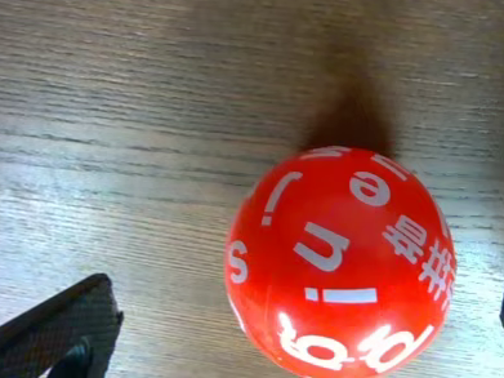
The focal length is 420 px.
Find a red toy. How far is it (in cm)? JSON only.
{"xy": [340, 267], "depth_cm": 9.4}
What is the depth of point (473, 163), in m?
0.145
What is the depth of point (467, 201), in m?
0.152
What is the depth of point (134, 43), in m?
0.134
